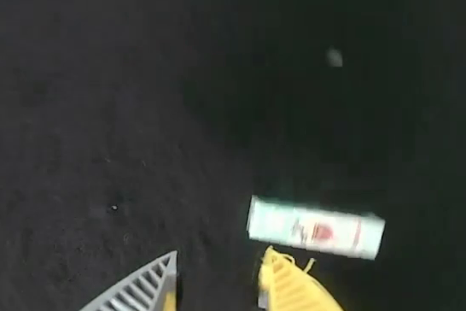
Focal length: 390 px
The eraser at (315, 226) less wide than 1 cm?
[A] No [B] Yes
A
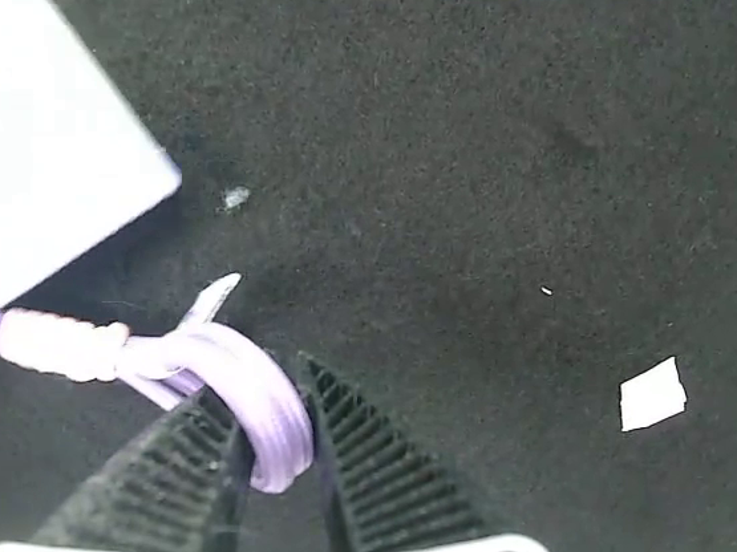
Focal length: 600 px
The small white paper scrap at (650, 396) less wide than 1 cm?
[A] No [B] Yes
A
